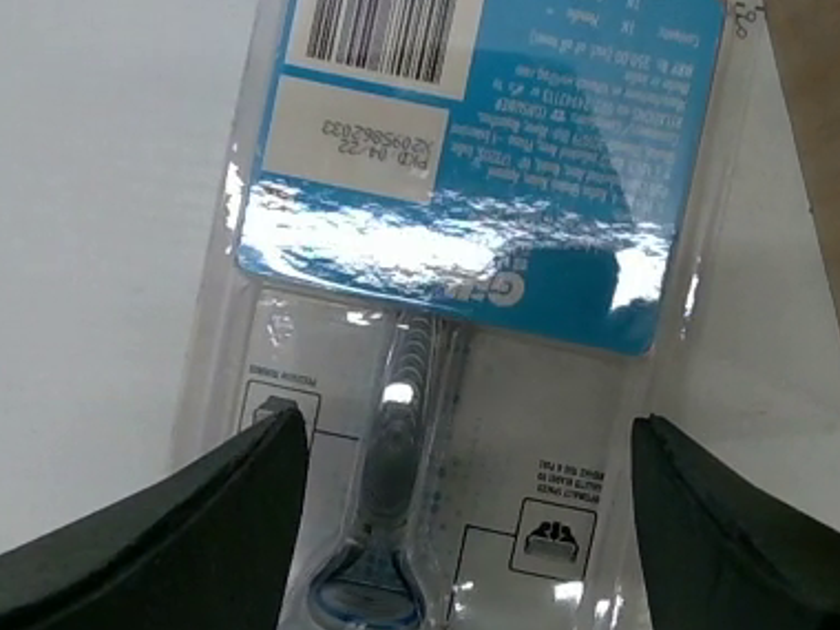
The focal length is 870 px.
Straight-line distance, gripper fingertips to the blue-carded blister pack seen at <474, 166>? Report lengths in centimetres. 4.9 centimeters
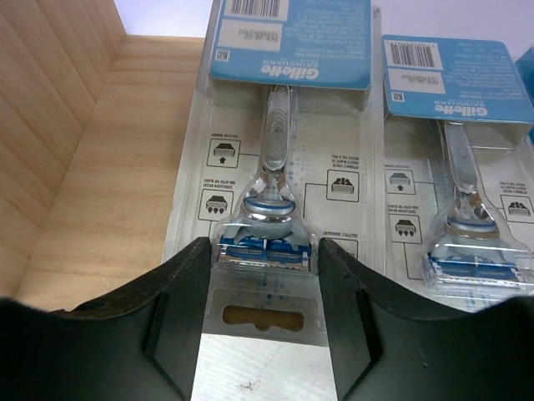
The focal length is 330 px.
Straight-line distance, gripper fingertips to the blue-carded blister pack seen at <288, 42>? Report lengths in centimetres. 10.1 centimeters
